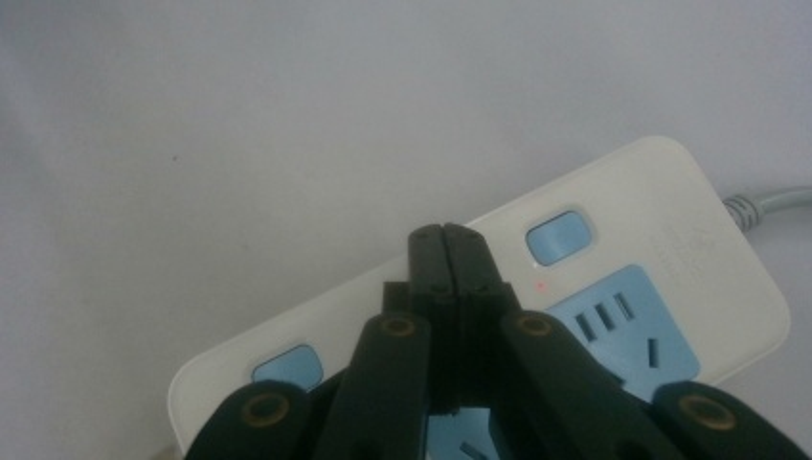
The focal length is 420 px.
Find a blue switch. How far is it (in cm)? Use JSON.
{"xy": [560, 236], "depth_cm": 11.9}
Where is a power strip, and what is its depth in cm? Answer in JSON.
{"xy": [621, 250], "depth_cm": 11.8}
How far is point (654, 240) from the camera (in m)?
0.119
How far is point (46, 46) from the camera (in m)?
0.159
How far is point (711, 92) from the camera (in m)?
0.162
